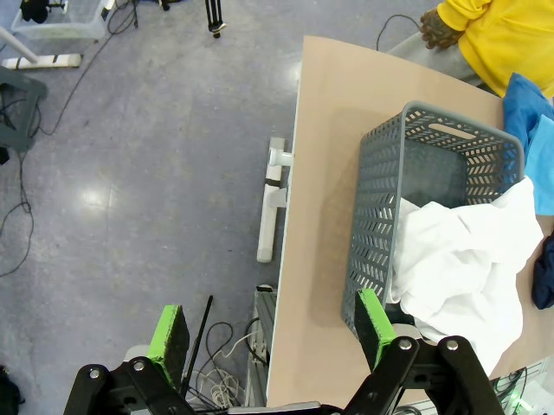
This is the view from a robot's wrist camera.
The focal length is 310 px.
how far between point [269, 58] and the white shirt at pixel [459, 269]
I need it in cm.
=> About 123.1 cm, straight-line.
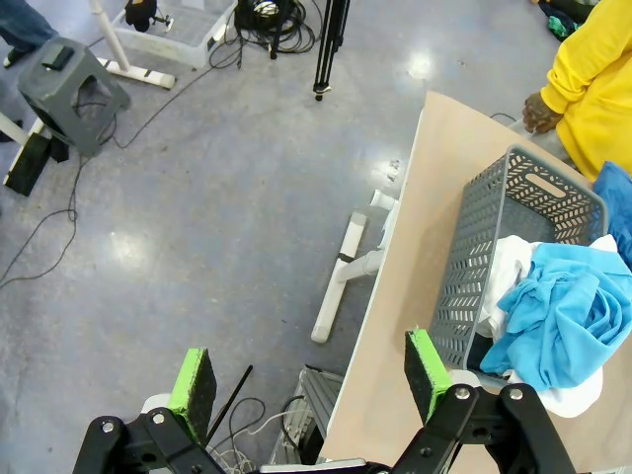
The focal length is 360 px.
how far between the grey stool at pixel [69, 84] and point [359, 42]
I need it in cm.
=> About 131.9 cm, straight-line.
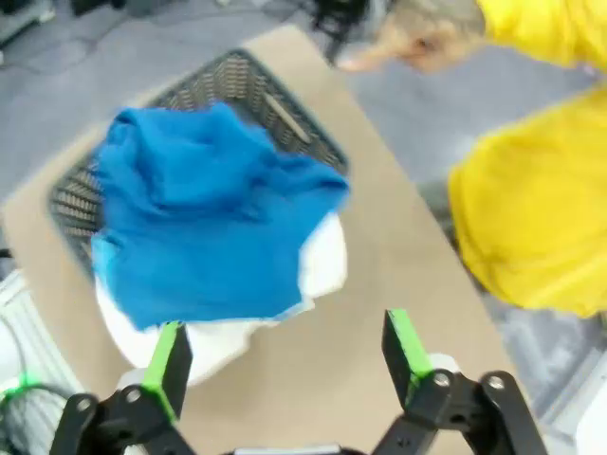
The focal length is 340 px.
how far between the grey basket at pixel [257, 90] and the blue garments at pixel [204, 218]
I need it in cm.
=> About 25.2 cm, straight-line.
